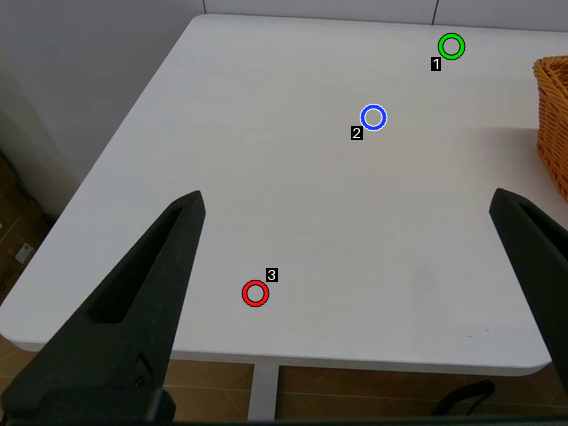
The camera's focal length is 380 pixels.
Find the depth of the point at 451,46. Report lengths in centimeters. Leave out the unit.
60.3
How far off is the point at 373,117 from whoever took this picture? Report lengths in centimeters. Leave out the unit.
46.7
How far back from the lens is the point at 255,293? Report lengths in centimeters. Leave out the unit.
30.7
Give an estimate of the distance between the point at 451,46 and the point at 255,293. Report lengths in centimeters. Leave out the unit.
54.0
